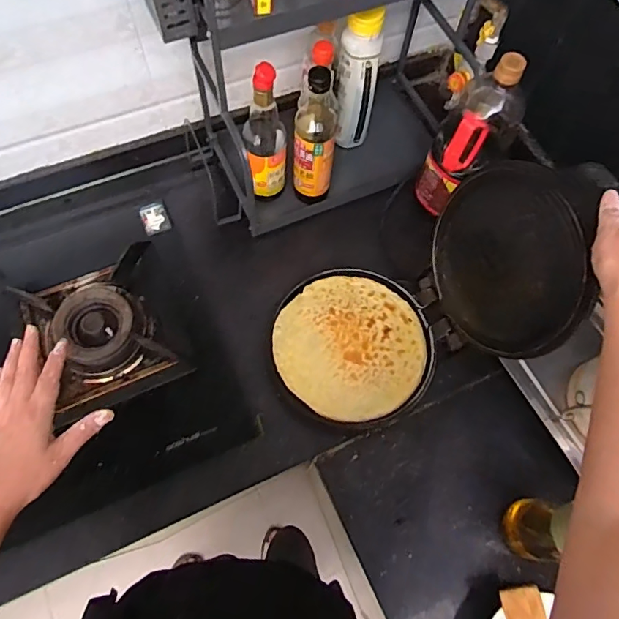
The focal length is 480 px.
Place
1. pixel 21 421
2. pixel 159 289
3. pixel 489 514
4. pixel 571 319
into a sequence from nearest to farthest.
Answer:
pixel 21 421, pixel 571 319, pixel 489 514, pixel 159 289

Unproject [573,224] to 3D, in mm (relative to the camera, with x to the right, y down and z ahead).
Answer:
(288, -92, 524)

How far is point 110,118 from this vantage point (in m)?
0.788

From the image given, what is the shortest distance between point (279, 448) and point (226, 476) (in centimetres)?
8.6

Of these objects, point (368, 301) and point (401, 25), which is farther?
point (401, 25)

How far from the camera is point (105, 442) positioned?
0.678 m

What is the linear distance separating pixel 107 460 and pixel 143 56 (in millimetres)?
594

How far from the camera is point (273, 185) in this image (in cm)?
81.9

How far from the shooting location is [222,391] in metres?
0.731

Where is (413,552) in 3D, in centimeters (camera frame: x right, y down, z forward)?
(14.3, 33.3, 65.8)

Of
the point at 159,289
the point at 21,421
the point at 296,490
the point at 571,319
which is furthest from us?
the point at 296,490

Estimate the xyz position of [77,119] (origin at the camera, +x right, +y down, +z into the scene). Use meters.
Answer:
(-0.369, -0.302, 0.763)

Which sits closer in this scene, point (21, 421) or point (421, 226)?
point (21, 421)

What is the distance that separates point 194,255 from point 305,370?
285 millimetres

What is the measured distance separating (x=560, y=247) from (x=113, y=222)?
785 millimetres

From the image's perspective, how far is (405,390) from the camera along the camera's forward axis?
696 mm

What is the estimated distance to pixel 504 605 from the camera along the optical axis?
583 millimetres

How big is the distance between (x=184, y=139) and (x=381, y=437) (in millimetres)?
615

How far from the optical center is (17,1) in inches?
23.21

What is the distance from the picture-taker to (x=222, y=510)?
1328 millimetres

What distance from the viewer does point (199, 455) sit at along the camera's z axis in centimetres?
70.4

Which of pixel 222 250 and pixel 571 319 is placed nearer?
pixel 571 319

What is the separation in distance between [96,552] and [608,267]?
708 mm
